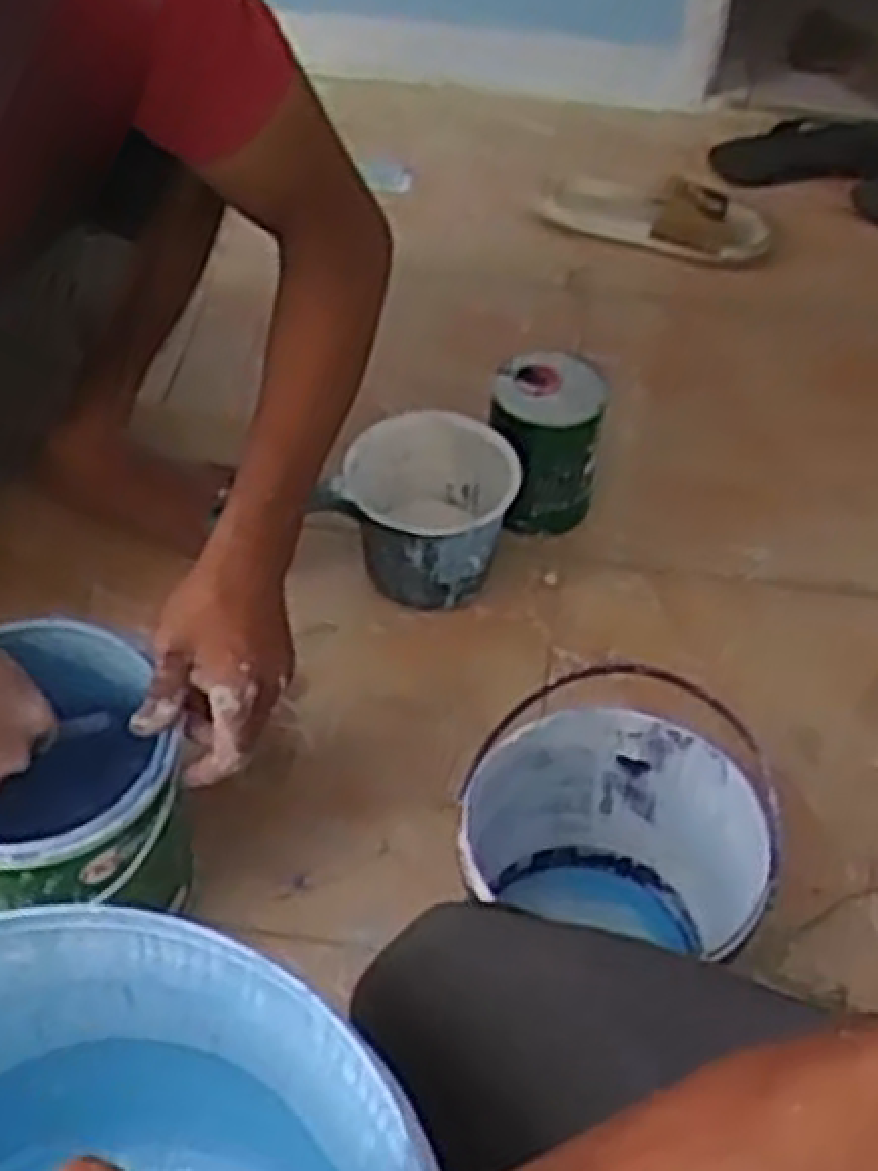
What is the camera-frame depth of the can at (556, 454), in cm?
121.7
